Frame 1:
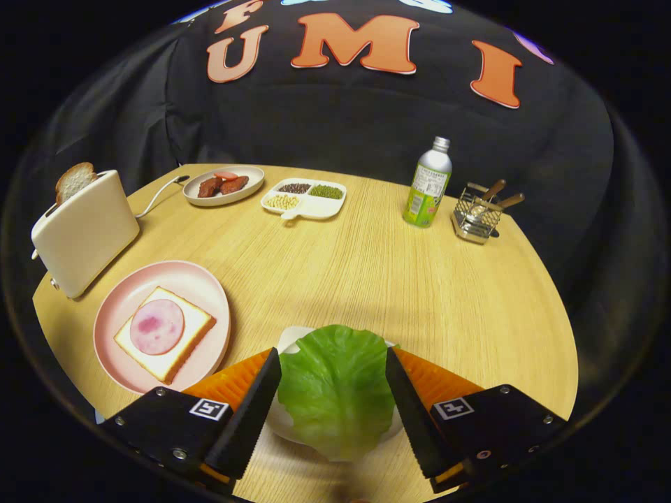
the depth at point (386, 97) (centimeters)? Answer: It's 49.5 cm away.
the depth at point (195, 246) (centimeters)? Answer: I'd estimate 34.0 cm.
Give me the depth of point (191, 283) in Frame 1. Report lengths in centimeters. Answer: It's 25.3 cm away.
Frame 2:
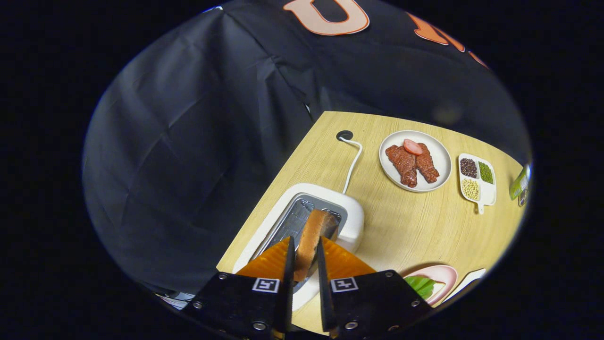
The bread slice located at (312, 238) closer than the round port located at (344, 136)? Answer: Yes
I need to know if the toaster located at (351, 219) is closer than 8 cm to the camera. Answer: No
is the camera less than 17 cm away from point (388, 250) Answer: No
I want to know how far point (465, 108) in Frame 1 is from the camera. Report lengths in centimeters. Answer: That's 44.2 cm.
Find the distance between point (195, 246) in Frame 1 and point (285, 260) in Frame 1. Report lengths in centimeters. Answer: I'd say 16.9 cm.
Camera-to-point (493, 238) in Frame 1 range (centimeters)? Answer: Depth: 40.4 cm.
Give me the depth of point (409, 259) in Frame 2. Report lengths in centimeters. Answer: I'd estimate 22.3 cm.
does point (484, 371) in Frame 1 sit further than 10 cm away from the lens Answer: Yes
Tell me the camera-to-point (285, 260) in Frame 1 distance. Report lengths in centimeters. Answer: Approximately 32.5 cm.
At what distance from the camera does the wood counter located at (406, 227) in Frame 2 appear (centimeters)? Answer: 26.9 cm or so.
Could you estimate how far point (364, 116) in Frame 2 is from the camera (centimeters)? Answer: I'd say 51.4 cm.
